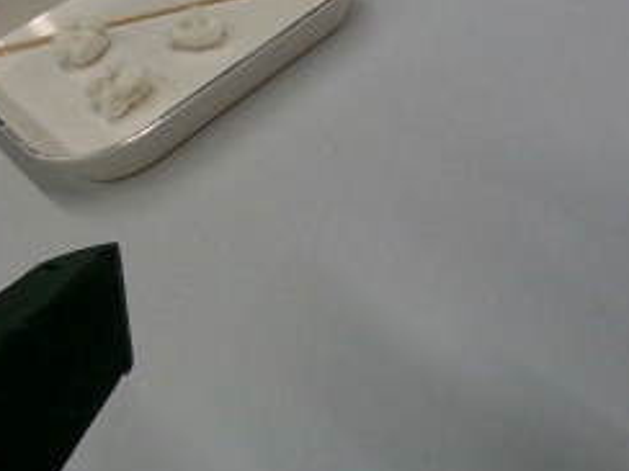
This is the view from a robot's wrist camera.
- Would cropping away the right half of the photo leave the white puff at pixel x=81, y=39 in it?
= yes
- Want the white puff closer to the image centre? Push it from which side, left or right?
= left
